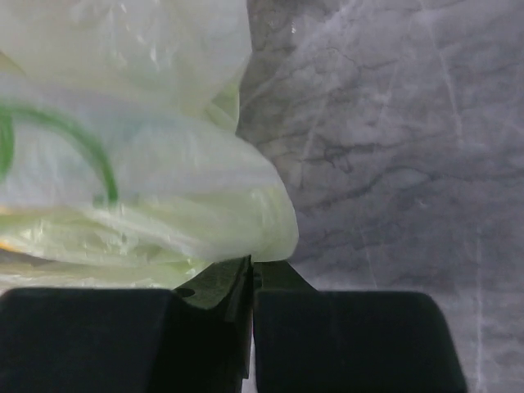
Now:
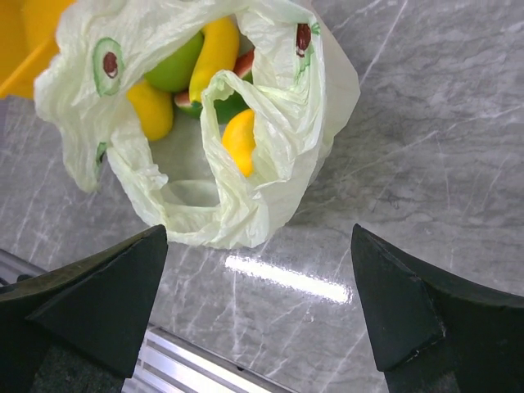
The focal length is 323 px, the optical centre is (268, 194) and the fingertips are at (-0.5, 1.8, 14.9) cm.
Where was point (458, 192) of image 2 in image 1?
[481, 103]
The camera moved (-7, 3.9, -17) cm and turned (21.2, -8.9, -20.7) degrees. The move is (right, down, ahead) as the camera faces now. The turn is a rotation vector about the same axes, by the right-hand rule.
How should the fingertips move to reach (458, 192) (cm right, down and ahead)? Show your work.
Match in image 1: (481, 103)
Lens distortion: small
With the camera's turn undone = (481, 103) rotated by (-21.2, 8.9, 20.7) degrees = (563, 321)
Shift in y = 321 − 192 = 129 px
Pixels from centre = 321 − 194 = 127 px
Depth = (focal length × move down − pixels from centre × move ahead) ÷ shift = (323 × 3.9 − 127 × (-17)) ÷ 129 = (1259.7 − (-2159)) ÷ 129 = 3418.7 ÷ 129 = 26.5 cm
Right of the camera ≈ 15.8 cm
Down from the camera ≈ -0.2 cm
Offset = (right, down, depth) − fingertips = (15.8, -0.2, 26.5) − (-0.5, 1.8, 14.9) = (16.3, -2.0, 11.6) cm
Between the fingers? no
